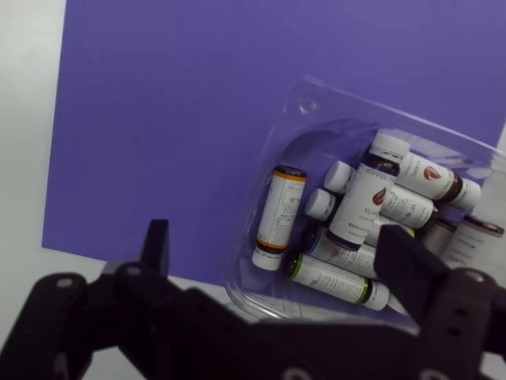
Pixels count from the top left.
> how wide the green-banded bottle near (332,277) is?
About 2.1 cm.
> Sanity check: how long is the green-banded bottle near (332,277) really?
About 7.8 cm.
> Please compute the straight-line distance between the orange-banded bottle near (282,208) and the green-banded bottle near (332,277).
About 6.6 cm.
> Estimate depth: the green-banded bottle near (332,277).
About 28.8 cm.
